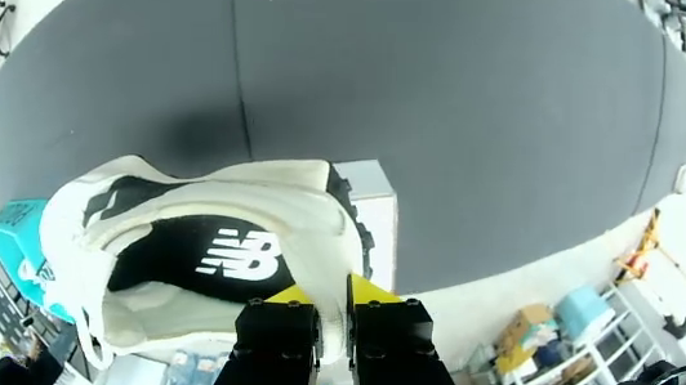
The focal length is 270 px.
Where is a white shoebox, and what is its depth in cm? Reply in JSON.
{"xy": [370, 195], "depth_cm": 29.6}
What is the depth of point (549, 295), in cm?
187.5
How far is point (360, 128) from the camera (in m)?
0.37
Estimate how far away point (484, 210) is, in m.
0.43
